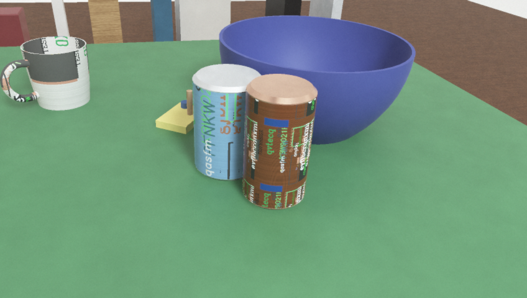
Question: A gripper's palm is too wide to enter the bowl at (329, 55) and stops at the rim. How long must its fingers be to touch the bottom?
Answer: 4.3 in

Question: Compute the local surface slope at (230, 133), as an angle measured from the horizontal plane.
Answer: 90°

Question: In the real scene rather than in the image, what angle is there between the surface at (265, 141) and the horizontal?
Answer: 90°

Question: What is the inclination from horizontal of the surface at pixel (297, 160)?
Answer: 90°

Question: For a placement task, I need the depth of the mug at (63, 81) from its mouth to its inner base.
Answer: 3.1 in

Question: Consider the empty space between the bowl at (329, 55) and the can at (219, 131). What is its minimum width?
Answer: 0.3 in

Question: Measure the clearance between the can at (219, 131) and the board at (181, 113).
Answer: 2.1 in

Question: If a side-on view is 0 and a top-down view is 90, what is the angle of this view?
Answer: 30°

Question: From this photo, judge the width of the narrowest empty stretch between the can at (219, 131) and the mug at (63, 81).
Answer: 8.4 in

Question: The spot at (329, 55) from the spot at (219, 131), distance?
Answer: 12.3 in

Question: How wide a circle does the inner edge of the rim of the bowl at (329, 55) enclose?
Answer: 9.5 in

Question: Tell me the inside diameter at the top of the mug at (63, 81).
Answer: 3.1 in

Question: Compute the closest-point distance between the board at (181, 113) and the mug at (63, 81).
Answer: 4.9 in

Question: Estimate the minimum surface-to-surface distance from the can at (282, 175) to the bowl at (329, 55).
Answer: 1.3 in

